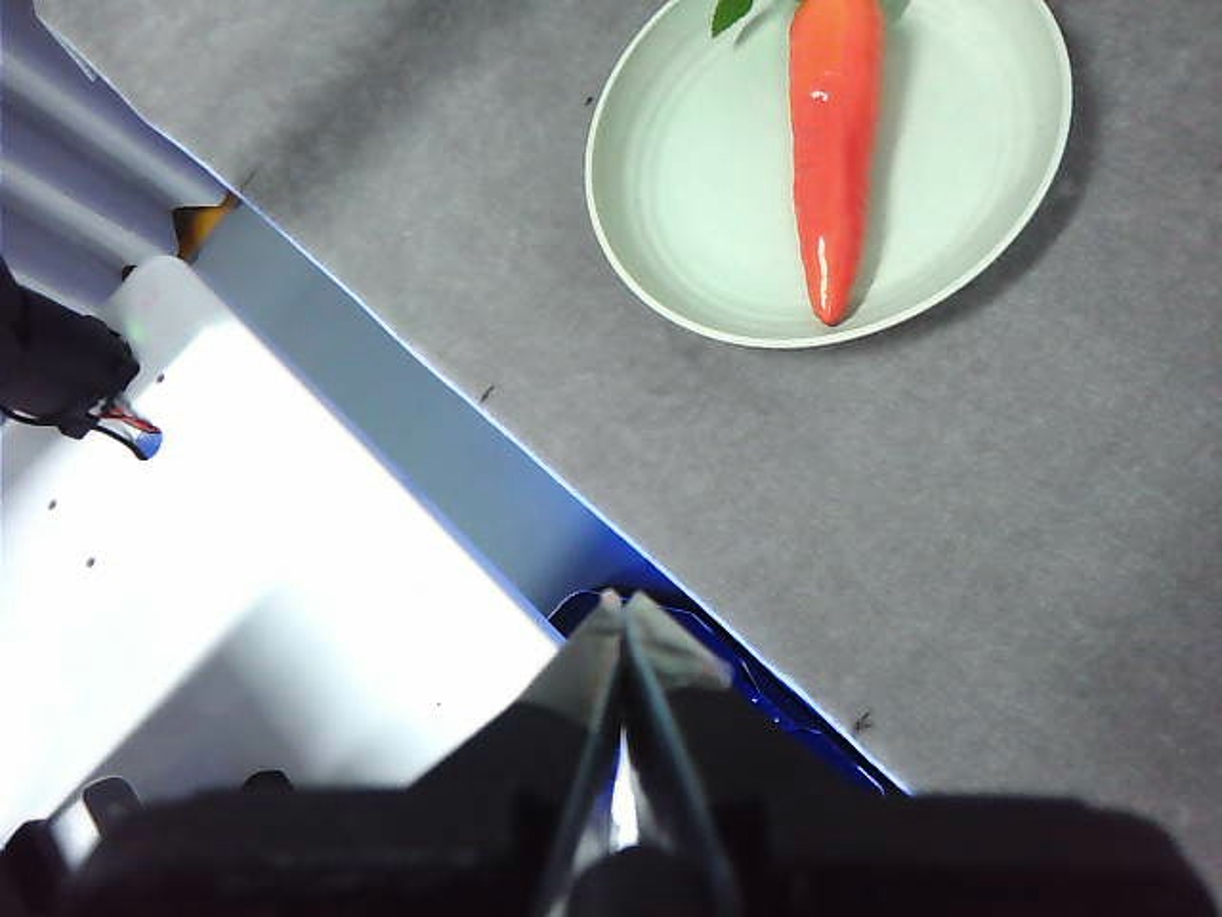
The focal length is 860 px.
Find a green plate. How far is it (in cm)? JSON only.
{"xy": [707, 190], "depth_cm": 39.7}
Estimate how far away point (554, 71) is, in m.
0.449
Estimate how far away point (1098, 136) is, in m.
0.343
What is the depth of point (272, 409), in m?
0.453
